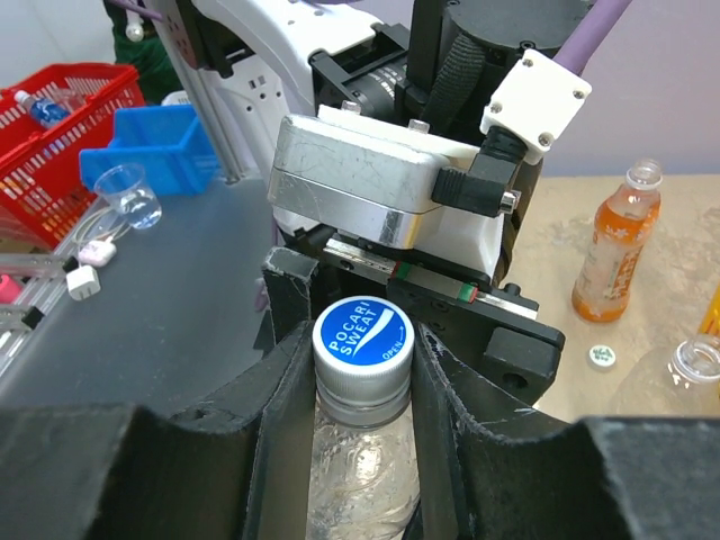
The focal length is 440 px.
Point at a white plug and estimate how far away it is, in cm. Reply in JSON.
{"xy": [82, 282], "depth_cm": 71.1}
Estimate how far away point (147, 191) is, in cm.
80.3
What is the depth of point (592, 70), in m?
0.634
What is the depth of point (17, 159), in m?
0.859
